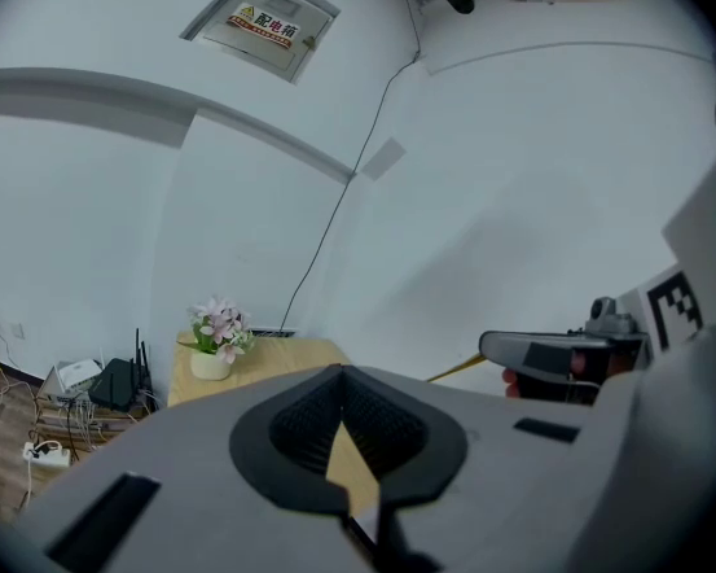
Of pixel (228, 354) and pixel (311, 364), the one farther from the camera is pixel (311, 364).
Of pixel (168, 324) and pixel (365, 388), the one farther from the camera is pixel (168, 324).
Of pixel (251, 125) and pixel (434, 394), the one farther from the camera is pixel (251, 125).
